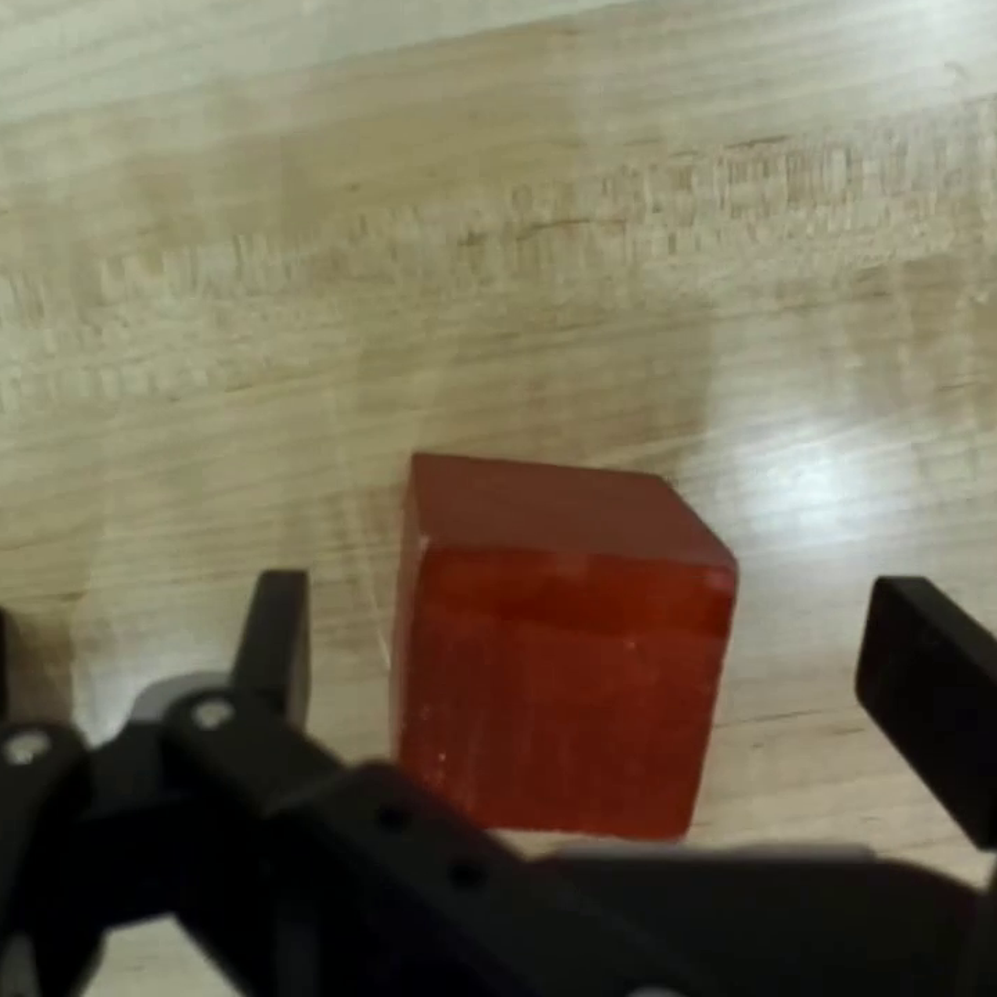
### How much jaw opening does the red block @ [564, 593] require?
about 5.1 cm

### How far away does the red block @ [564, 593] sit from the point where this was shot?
about 15.3 cm

